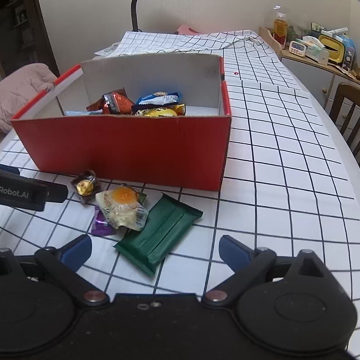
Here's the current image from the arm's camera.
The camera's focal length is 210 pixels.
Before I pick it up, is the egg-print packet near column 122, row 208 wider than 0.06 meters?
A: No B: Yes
A
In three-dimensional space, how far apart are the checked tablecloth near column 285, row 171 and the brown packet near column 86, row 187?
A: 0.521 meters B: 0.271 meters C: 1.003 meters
B
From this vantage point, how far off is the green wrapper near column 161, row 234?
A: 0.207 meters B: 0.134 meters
A
